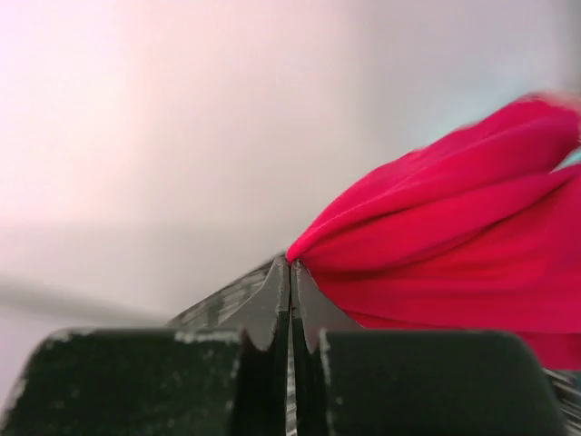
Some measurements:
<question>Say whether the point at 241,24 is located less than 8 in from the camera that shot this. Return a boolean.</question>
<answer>False</answer>
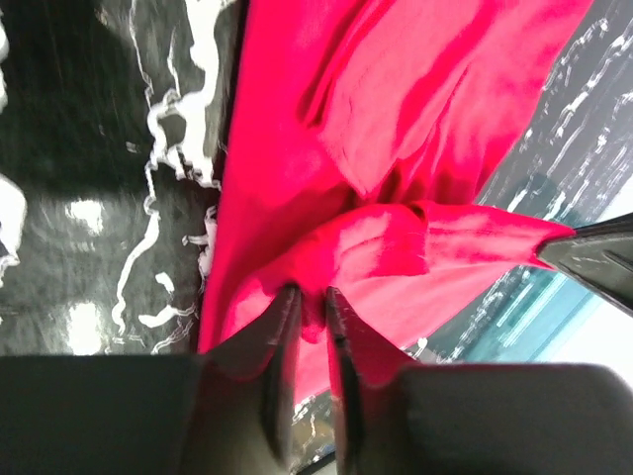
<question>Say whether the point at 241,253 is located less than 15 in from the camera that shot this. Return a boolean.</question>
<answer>True</answer>
